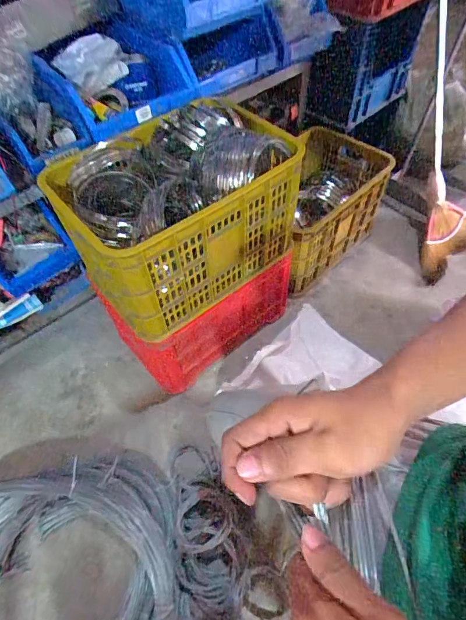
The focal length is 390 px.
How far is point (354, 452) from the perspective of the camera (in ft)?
0.809

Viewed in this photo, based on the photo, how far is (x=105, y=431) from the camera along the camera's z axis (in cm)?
113.5

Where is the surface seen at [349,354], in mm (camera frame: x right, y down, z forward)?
(384, 147, 1283)

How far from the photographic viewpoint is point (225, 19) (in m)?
0.989

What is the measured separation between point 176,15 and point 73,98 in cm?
33.3

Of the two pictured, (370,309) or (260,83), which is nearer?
(260,83)

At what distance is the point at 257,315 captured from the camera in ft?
4.152

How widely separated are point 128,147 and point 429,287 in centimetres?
115.2

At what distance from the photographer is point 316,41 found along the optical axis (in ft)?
3.774

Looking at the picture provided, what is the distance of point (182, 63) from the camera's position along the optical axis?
38.24 inches

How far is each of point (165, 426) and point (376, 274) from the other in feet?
3.105

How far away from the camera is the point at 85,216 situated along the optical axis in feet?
2.636

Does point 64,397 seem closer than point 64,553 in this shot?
No

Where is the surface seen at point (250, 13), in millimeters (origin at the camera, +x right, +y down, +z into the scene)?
(43, -745, 973)

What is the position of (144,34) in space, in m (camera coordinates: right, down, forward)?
(-0.232, -0.726, 1.021)

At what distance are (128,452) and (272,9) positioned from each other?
1.239 m

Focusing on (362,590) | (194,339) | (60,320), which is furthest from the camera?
(60,320)

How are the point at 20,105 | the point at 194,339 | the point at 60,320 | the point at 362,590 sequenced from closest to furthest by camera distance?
the point at 362,590
the point at 20,105
the point at 194,339
the point at 60,320

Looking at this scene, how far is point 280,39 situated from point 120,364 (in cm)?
111.2

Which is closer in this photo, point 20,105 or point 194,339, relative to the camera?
point 20,105

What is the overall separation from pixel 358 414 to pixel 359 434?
0.012 metres

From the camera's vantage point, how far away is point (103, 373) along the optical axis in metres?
1.291

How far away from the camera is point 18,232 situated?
1.038m
